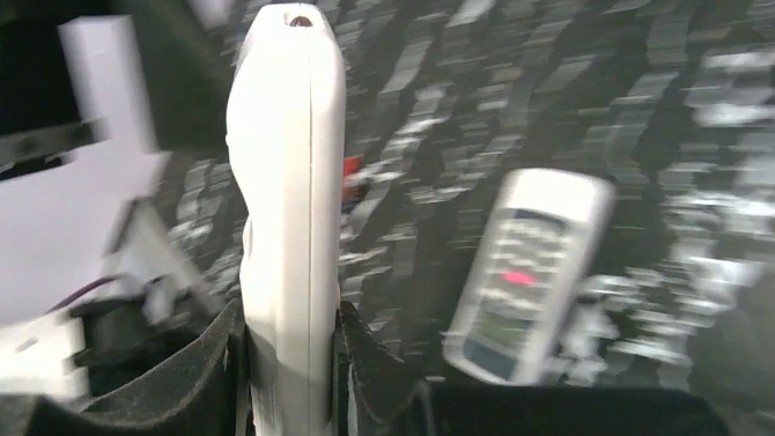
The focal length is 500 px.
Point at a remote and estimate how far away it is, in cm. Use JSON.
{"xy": [286, 109], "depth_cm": 8.2}
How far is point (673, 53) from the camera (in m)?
0.277
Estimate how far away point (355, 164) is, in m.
0.435
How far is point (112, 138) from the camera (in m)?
0.672
